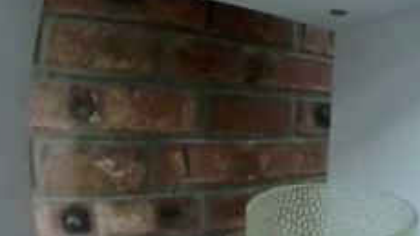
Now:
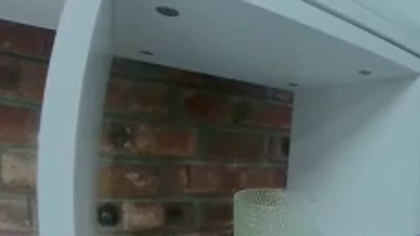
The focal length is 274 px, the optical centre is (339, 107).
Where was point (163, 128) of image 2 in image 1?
[145, 93]
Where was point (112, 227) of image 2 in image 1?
out of view
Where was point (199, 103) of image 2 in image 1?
[198, 55]
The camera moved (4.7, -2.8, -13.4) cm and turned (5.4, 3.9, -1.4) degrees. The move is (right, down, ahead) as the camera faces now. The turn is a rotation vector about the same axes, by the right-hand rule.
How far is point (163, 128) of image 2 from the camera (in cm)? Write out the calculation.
Match in image 1: (145, 93)
Lens distortion: too large to triangulate
Estimated depth: about 36.7 cm
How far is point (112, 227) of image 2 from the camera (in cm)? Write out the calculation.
Match in image 1: out of view, so can't triangulate
Estimated depth: about 30.5 cm
